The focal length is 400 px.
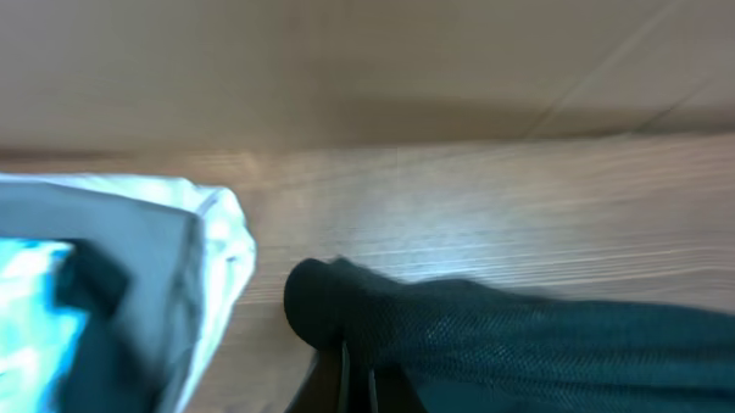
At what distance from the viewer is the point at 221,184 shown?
0.417m

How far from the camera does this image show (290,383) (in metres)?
0.361

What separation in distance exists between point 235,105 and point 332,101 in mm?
82

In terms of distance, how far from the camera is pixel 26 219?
28.8 cm

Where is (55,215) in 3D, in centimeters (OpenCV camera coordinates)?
(-24.2, 0.7, 30.0)

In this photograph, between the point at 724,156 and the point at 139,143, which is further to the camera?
the point at 724,156

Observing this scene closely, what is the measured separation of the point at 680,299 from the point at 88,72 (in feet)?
1.848

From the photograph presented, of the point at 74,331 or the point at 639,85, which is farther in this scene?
the point at 639,85

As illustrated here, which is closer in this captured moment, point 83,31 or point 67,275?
point 83,31

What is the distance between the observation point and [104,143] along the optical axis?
38.4 centimetres

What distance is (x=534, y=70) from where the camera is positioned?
12.44 inches

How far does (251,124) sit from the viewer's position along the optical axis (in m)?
0.372

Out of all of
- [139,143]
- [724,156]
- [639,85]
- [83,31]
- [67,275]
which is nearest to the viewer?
[83,31]

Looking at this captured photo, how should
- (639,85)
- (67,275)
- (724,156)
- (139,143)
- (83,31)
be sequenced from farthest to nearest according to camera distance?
(724,156)
(139,143)
(639,85)
(67,275)
(83,31)

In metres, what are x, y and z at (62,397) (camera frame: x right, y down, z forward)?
(-0.189, 0.119, 0.238)

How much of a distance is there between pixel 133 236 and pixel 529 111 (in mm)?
369

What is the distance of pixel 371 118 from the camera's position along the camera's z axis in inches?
14.83

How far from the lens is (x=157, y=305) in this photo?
30.1cm

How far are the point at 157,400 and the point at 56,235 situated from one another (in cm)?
14.5

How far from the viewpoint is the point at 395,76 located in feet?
1.018

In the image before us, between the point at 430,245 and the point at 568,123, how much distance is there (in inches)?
7.58

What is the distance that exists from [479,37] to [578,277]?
0.877 ft

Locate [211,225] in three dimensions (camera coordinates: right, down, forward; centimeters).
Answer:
(-14.9, 1.9, 37.5)
